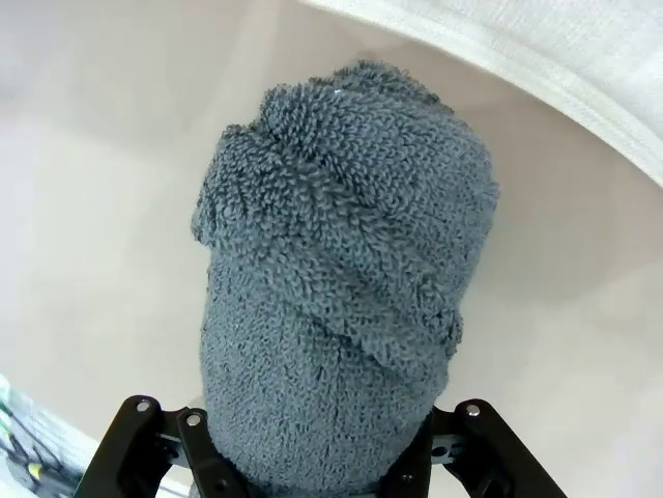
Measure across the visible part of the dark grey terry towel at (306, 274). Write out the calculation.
Actual span ~ 5.8 cm
Edges: (210, 249), (459, 315)
Apparent span = sqrt((459 - 210)**2 + (315 - 249)**2) = 258 px
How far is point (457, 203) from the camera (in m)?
0.076
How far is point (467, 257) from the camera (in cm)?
8.1
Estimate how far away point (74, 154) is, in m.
0.163
